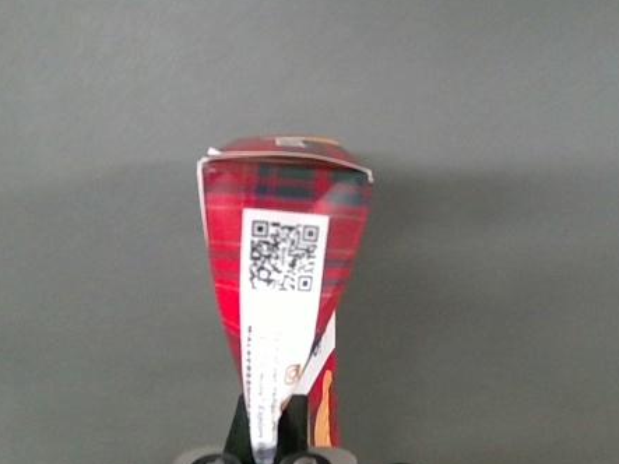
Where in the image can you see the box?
column 284, row 250
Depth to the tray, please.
I can't tell, because I don't see any tray.
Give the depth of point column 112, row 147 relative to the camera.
29.6 cm
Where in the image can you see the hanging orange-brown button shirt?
No hanging orange-brown button shirt in view, so I can't say.
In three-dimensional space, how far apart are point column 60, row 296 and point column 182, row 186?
9.8 cm
